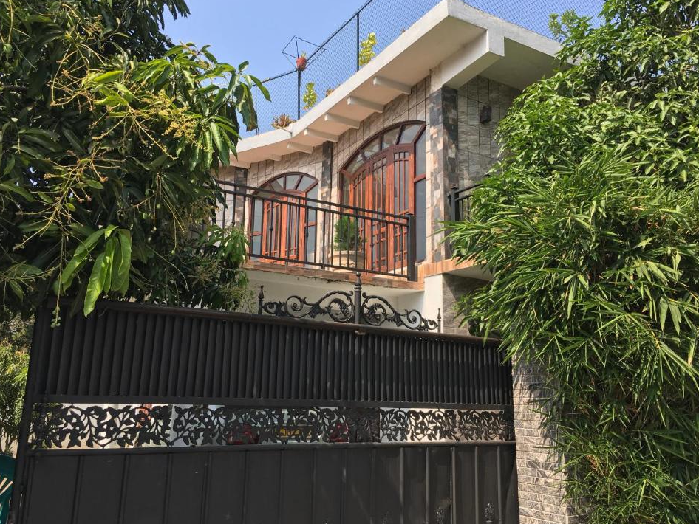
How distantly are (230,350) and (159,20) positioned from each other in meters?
2.59

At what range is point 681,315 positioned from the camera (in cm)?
376

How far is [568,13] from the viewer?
7706mm

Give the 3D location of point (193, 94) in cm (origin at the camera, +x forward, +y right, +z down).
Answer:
(350, -98, -105)

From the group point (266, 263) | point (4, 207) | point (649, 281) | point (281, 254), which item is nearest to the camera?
point (4, 207)

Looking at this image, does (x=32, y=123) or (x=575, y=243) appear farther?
(x=575, y=243)

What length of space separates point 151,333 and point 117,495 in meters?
0.97

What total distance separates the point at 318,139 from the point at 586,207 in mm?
6556

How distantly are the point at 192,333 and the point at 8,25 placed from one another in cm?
205

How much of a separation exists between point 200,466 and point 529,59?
651 cm

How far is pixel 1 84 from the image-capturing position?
9.97 ft

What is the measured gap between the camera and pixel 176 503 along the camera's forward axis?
11.4 ft

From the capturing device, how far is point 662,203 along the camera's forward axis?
12.9ft

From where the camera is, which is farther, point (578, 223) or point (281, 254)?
point (281, 254)

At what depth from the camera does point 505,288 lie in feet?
14.6

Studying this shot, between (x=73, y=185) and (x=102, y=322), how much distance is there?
902mm

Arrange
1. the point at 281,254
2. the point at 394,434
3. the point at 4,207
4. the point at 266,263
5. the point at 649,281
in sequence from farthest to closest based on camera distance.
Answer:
the point at 281,254, the point at 266,263, the point at 394,434, the point at 649,281, the point at 4,207

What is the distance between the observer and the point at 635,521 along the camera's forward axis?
4.15 metres

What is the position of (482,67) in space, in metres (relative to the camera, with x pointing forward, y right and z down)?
(7.21, 1.71, -2.50)

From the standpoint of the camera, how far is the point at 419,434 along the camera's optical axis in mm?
4624

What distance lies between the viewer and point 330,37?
974cm

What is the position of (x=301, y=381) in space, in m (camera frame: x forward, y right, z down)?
(4.10, -0.35, 0.87)

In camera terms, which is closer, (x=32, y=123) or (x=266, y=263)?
(x=32, y=123)
